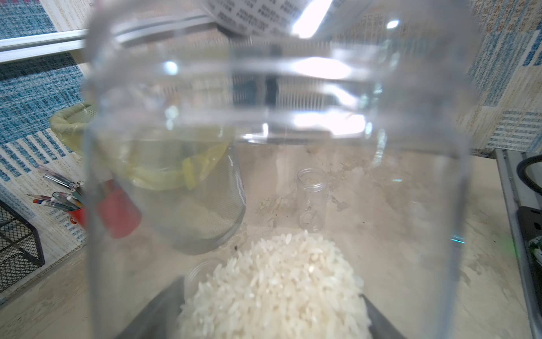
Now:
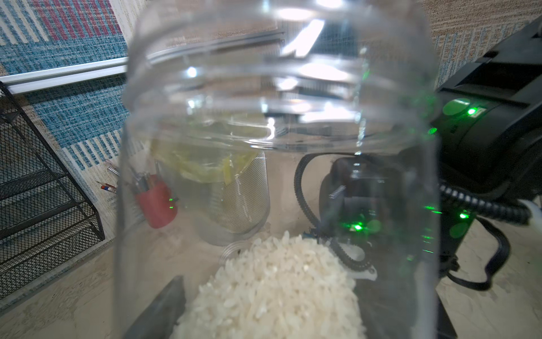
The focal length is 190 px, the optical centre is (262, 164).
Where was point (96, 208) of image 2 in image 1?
[34, 225]
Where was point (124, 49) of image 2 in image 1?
[46, 23]
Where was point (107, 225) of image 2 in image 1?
[53, 243]
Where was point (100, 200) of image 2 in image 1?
[39, 214]
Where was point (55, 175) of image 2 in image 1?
out of view
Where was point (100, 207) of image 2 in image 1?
[40, 223]
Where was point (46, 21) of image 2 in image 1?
out of view
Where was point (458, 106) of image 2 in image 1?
moved
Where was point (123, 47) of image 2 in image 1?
[45, 21]
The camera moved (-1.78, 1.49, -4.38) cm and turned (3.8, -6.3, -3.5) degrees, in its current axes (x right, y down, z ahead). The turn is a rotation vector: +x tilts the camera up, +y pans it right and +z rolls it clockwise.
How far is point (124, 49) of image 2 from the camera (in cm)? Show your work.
In image 1: (46, 23)
Lens distortion: small, but non-square pixels can throw off triangulation
Estimated depth ≈ 45.5 cm
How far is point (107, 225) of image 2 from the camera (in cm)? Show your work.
In image 1: (53, 243)
Lens distortion: small
With the camera's turn undone = (53, 243) rotated by (-3.8, 6.3, 3.5) degrees = (86, 237)
Parallax in x = 86 − 107 = -21 px
Pixels from centre = 86 − 262 = -176 px
Depth = (focal length × move right − pixels from centre × move ahead) / parallax = (190 × (-1.78) − (-176) × (-4.38)) / (-21) = (-338.2 − 770.88) / (-21) = -1109.08 / (-21) = 52.8 cm
